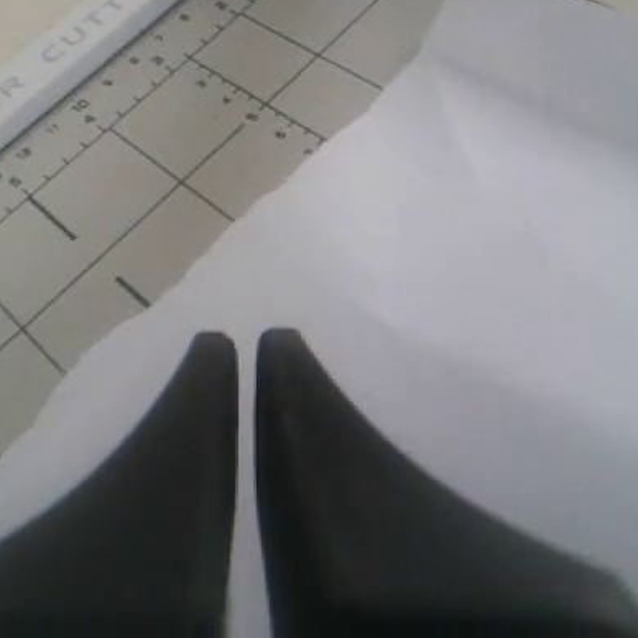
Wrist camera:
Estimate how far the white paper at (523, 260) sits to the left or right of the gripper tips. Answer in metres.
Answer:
My estimate is 0.059 metres right.
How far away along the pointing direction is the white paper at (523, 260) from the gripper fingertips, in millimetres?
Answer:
Still 42 millimetres.
